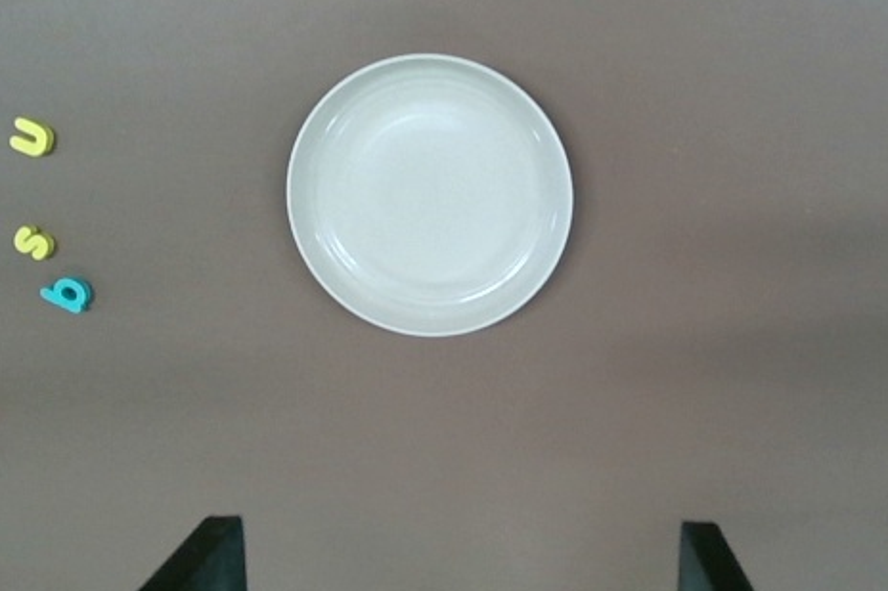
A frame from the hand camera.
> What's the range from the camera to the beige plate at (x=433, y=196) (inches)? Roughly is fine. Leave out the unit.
21
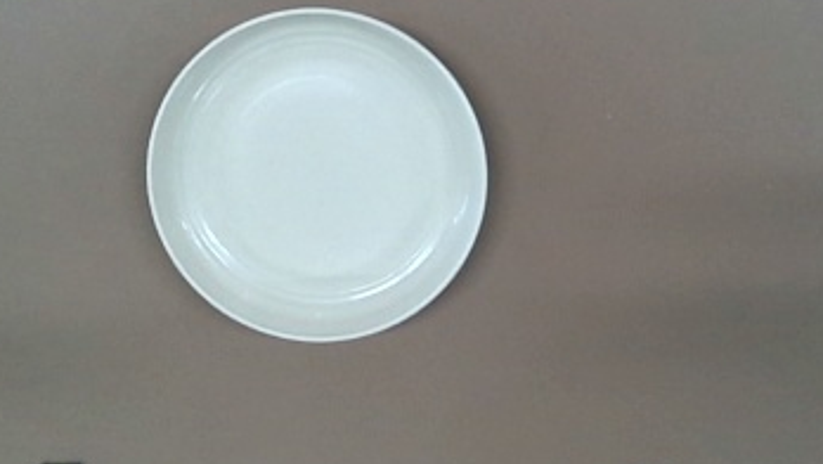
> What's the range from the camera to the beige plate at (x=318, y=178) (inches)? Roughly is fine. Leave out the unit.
22
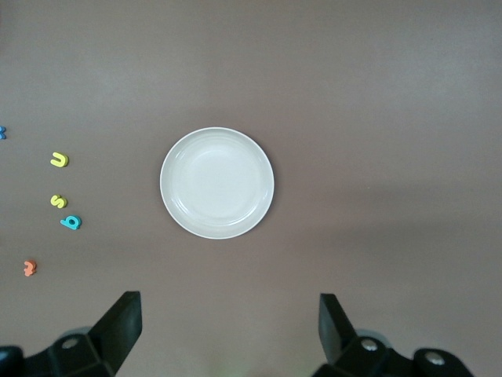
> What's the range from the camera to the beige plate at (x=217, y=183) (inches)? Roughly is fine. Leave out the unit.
22
